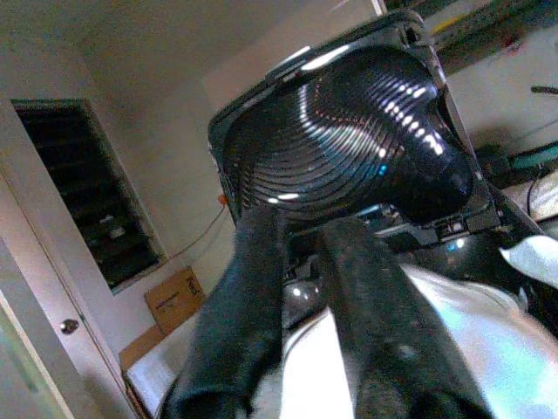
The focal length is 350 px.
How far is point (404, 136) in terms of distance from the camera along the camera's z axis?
0.59m

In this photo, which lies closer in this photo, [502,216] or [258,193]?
[502,216]

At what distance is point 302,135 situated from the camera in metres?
0.67

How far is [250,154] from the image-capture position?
72.1 centimetres

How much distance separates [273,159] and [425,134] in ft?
0.91

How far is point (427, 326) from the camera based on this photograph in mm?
61

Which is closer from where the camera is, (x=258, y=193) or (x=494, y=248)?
(x=494, y=248)

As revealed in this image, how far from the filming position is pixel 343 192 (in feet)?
2.10

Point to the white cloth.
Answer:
(501,358)

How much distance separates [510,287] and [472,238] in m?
0.10

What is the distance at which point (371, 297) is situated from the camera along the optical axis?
0.212ft

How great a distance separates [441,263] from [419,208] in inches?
3.85

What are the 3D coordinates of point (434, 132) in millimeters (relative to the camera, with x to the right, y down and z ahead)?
(254, -119, 577)

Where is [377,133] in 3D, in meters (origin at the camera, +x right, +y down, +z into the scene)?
(0.170, -0.124, 0.612)

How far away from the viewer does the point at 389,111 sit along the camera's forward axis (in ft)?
1.98

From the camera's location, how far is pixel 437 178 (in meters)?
0.57

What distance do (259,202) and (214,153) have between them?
158mm
